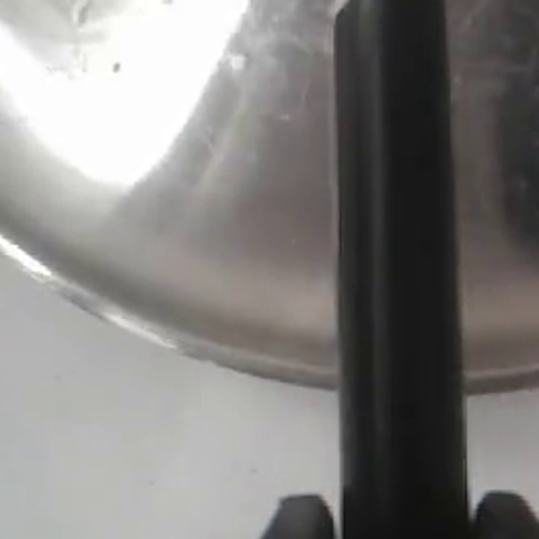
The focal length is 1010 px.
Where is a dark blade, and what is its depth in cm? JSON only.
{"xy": [396, 202], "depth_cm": 11.2}
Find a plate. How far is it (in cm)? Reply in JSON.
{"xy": [38, 264], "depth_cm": 19.3}
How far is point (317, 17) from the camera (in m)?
0.18
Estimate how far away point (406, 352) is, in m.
0.11
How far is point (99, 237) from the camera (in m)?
0.19
